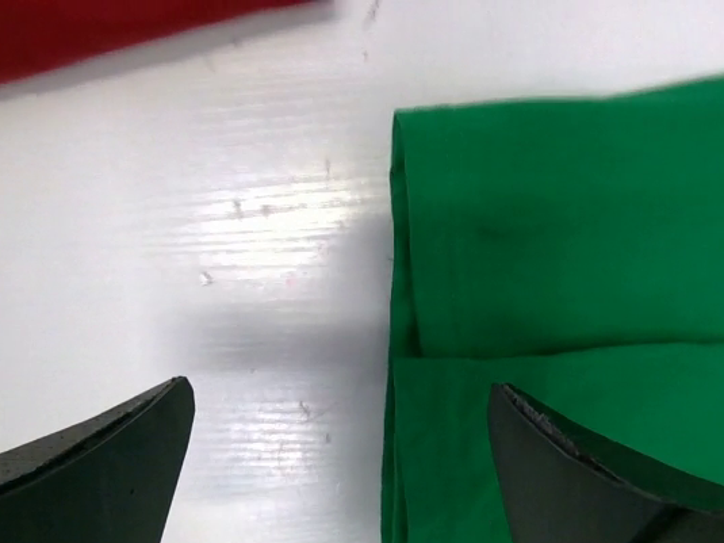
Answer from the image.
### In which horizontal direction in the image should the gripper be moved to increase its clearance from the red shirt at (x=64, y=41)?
Right.

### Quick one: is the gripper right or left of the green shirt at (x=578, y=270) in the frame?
Left.

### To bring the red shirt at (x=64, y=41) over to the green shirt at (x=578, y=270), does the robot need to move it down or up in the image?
Down.

